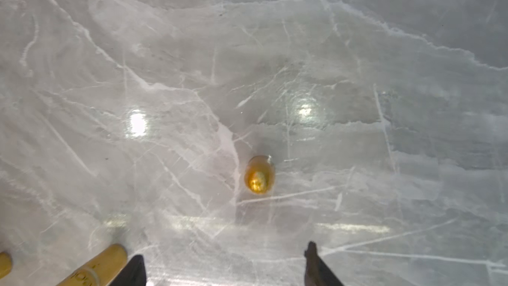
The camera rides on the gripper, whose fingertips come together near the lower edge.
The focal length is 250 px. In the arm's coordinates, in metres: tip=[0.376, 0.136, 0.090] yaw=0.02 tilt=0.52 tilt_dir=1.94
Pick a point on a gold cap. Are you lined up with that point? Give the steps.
Gold cap: at (258, 175)
Spot straight below the gripper: (249, 207)
Gap right in the image ≈ 0.009 m
Gap up in the image ≈ 0.027 m
Image right, in the arm's axes = (cos(yaw), sin(yaw)) = (cos(0.02), sin(0.02)) = (1.000, 0.020)
Image up, in the arm's axes = (-sin(yaw), cos(yaw)) = (-0.020, 1.000)
Move = gap right × image right + gap up × image up = 0.009 × (1.000, 0.020) + 0.027 × (-0.020, 1.000) = (0.008, 0.027) m
New position = tip + move = (0.376, 0.136) + (0.008, 0.027) = (0.384, 0.163) m
Length of the move = √(0.008² + 0.027²) = 0.028 m
Lined up (within 0.02 m)? 0.028 ≥ 0.02, so no
